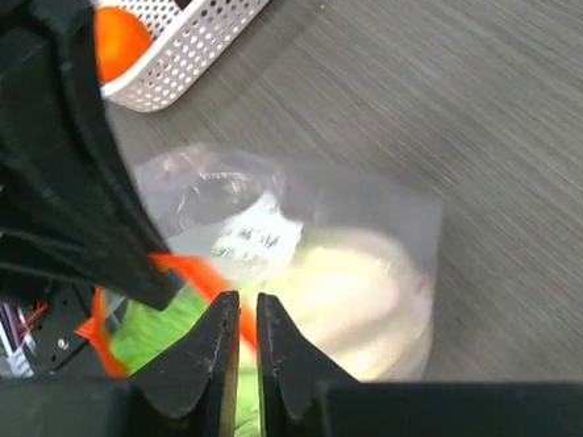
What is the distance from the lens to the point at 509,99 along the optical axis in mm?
399

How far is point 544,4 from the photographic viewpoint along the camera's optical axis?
409 millimetres

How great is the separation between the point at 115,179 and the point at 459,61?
326 mm

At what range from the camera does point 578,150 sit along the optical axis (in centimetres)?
37.0

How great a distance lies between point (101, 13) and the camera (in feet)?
1.684

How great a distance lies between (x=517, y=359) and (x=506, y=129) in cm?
16.6

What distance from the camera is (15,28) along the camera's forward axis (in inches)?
5.61

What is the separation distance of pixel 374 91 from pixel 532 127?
12.6 centimetres

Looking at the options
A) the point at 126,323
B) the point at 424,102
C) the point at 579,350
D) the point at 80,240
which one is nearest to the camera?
the point at 80,240

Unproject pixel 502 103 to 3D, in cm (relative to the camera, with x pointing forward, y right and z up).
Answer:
(40.0, 15.7, 8.6)

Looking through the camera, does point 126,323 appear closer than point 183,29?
Yes

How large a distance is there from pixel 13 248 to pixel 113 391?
0.188m

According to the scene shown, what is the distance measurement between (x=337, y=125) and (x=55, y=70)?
31.7cm

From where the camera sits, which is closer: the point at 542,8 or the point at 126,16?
the point at 542,8

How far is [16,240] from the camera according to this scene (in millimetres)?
200

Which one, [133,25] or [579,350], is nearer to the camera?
[579,350]

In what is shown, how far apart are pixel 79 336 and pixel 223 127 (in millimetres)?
249

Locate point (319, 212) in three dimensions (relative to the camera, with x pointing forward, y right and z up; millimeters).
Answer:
(433, 22, 5)

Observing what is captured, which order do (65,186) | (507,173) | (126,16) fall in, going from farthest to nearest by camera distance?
(126,16)
(507,173)
(65,186)

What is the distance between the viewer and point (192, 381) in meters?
0.081

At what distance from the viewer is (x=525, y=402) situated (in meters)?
0.035

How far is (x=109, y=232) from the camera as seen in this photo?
186 millimetres

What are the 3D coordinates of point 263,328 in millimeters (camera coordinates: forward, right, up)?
(115, -6, -25)
